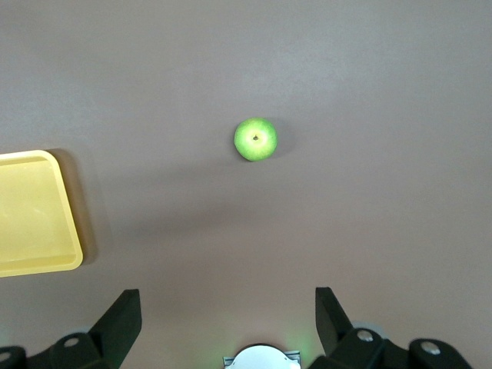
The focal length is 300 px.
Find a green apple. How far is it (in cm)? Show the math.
Position in the image: (255, 137)
Endpoints: (234, 139), (277, 139)
Span in the image = 277 - 234 = 43 px
Real span ≈ 7.6 cm
Distance = focal length × real span / span in the image = 300 × 7.6 / 43 = 53.0 cm
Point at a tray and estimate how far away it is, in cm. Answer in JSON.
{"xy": [40, 242], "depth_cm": 65.8}
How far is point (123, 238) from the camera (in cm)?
65.4
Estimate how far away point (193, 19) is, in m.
0.544
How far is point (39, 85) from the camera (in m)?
0.581
